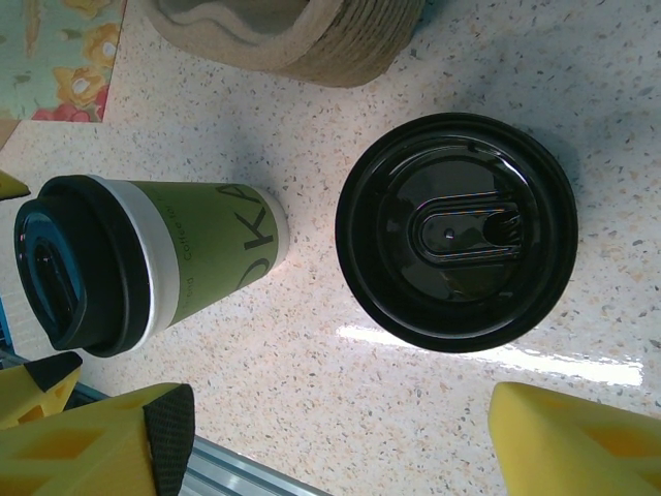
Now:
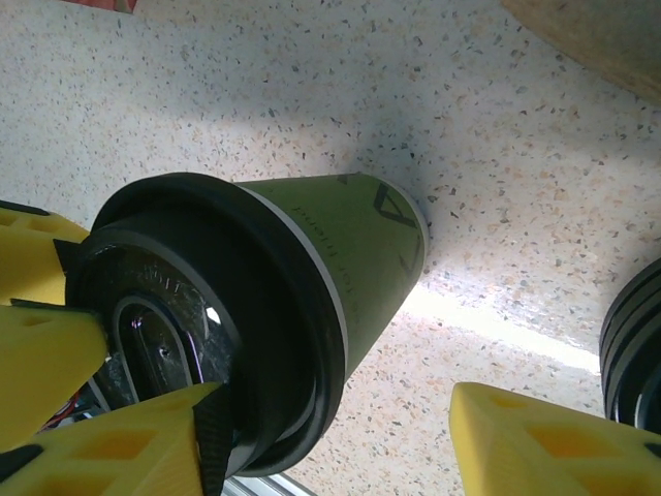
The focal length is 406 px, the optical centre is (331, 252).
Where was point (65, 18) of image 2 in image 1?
[64, 136]
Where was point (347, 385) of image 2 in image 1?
[274, 354]
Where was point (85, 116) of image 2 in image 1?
hidden
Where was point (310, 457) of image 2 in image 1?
[267, 434]
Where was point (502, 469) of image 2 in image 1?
on the gripper
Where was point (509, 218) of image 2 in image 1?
[327, 185]
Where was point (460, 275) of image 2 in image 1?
[314, 235]
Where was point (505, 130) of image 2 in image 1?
[309, 130]
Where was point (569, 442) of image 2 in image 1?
on the gripper
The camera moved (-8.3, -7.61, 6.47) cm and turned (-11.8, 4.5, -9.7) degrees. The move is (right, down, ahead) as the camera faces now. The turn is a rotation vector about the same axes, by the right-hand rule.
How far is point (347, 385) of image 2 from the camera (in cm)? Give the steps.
In image 1: (274, 354)
Lens distortion: small
With the camera's turn undone = (274, 354) rotated by (11.8, -4.5, 9.7) degrees = (234, 256)
Parallax in y = 256 - 385 = -129 px
Pixels from centre = 256 - 252 = 4 px
Depth = (focal length * move down - pixels from centre * move ahead) / parallax = (406 * (-7.61) - 4 * 6.47) / (-129) = (-3089.66 - 25.88) / (-129) = -3115.54 / (-129) = 24.2 cm
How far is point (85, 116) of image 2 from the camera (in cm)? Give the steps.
In image 1: hidden, so can't triangulate
Depth ~ 31.1 cm
